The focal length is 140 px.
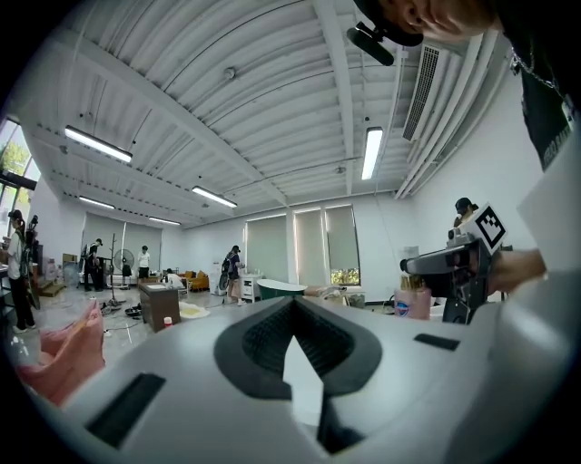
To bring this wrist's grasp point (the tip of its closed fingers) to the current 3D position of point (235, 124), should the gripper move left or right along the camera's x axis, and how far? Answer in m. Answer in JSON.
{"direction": "left", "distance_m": 0.728}

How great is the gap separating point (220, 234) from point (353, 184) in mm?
4629

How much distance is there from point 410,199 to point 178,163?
204.30 inches

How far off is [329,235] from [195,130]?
3514 millimetres

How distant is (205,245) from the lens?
4.788 metres

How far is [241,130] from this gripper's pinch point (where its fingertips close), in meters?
2.146

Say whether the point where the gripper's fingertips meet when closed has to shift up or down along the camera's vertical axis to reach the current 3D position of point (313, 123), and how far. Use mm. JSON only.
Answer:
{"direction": "up", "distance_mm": 1459}

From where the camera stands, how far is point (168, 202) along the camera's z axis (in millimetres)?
3214

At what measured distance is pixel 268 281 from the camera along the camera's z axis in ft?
11.631

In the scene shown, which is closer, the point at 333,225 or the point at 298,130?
the point at 298,130

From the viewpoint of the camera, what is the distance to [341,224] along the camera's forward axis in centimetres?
354.6

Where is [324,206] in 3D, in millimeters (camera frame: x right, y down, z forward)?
(933, -700, 3737)

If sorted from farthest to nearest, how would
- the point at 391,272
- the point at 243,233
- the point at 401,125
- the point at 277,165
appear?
the point at 243,233 > the point at 391,272 > the point at 277,165 > the point at 401,125

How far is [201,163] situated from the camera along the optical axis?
205.3 centimetres

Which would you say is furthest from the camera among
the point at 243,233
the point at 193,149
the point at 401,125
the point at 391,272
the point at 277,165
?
the point at 243,233

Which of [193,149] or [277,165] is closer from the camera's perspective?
[193,149]

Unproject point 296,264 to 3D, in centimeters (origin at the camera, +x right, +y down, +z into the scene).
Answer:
(14.4, 91.0, 368.9)

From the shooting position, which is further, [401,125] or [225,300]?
[225,300]

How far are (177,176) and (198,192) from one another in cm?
63.2

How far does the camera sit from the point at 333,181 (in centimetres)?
300.0

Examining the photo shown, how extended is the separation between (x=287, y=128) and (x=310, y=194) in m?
2.106

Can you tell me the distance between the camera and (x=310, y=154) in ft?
6.946

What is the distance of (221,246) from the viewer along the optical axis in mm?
4610

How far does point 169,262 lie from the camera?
4258mm

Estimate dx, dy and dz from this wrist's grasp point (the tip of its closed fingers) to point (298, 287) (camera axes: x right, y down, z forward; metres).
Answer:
(0.160, 1.305, 3.019)

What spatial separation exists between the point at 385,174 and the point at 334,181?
1.165 meters

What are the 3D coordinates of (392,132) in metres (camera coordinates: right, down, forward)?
(1.484, -1.445, 1.471)
